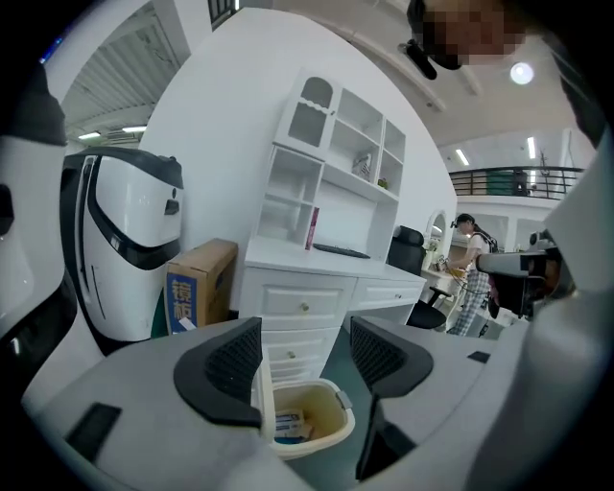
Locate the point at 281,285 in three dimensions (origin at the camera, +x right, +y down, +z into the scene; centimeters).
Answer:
(-7.5, 12.3, 42.1)

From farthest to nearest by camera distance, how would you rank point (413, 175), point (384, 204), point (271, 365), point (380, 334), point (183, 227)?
1. point (413, 175)
2. point (384, 204)
3. point (183, 227)
4. point (271, 365)
5. point (380, 334)

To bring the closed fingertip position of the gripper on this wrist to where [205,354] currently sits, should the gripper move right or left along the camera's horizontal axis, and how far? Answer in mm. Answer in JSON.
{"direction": "left", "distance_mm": 50}

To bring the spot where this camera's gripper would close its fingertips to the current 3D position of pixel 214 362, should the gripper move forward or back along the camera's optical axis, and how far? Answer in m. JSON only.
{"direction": "back", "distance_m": 0.064}

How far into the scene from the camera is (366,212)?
4.164ft

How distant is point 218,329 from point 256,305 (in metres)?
0.383

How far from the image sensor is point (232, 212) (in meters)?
0.956

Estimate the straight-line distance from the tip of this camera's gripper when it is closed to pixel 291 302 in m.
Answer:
0.365

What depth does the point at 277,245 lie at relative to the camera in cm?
70.8

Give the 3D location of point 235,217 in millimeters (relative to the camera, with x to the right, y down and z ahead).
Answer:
(-512, -196, 970)

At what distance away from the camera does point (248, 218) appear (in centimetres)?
99.8

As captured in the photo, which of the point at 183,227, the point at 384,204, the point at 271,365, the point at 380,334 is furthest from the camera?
the point at 384,204

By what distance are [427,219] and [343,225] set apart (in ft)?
4.442

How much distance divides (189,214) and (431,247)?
239.0cm

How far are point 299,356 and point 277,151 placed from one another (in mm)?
991

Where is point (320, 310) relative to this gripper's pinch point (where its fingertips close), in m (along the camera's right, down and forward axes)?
(0.043, 0.184, 0.381)

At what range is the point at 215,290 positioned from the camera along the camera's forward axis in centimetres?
51.6

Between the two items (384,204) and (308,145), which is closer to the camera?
(308,145)

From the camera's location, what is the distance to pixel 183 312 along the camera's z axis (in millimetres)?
389

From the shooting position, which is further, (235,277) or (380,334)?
(235,277)

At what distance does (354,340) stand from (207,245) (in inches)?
33.26

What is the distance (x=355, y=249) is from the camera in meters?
1.291

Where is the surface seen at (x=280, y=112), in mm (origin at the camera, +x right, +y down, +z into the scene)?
(-206, -1042, 898)

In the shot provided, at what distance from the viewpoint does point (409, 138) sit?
1299 millimetres

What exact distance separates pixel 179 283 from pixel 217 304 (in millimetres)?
259

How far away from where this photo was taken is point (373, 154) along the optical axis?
3.072 feet
